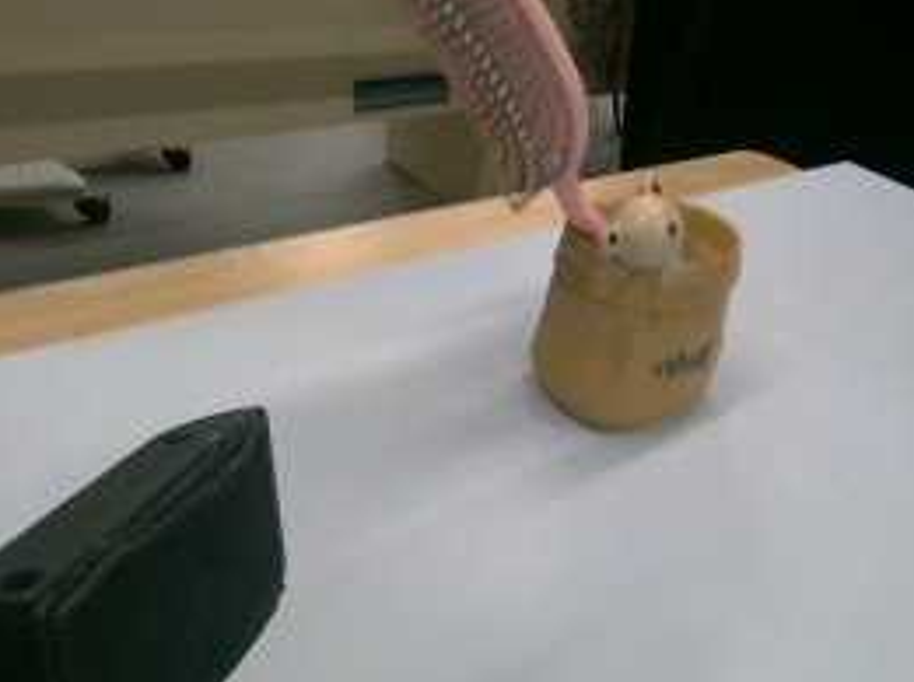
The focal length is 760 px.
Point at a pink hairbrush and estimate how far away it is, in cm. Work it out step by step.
Pixel: (478, 15)
Endpoints: (470, 113), (568, 53)
Size in the image = √((568 − 470)² + (113 − 53)²) = 115 px
Real size ≈ 3.8 cm
Distance from the camera = focal length × real size ÷ size in the image = 760 × 3.8 ÷ 115 = 25.1 cm
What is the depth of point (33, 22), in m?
1.098
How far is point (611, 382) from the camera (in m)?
0.312
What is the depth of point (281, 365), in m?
0.342
